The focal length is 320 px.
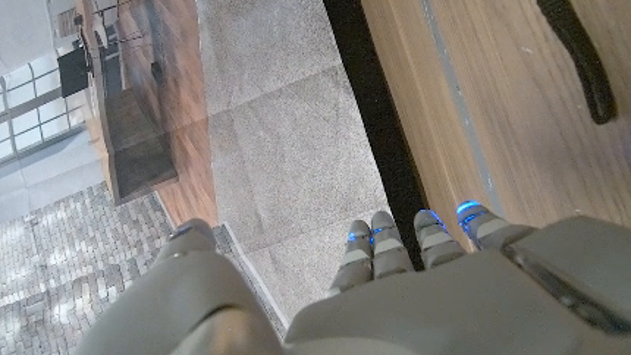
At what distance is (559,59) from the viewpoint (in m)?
0.16

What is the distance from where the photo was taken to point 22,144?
57.7 centimetres

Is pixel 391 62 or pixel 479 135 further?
pixel 391 62

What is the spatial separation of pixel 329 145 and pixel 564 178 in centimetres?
34.9

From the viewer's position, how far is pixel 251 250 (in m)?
0.50

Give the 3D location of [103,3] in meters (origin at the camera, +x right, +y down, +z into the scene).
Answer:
(-0.385, -0.288, 0.588)

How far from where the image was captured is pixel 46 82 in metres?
0.59

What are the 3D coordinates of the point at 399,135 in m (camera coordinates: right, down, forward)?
(0.135, -0.061, 0.534)

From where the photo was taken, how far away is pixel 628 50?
125 mm

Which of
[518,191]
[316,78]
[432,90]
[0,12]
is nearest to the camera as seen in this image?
[518,191]

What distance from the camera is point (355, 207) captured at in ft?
1.60

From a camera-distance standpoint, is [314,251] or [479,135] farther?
[314,251]

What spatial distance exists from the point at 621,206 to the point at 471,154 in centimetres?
14.4

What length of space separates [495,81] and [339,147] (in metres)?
0.30

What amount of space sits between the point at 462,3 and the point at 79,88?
0.63 meters

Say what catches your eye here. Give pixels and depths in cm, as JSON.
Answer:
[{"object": "dark strap", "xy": [565, 15], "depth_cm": 14.4}]

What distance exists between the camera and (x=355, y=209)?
48.7 cm

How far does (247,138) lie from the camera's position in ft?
1.72
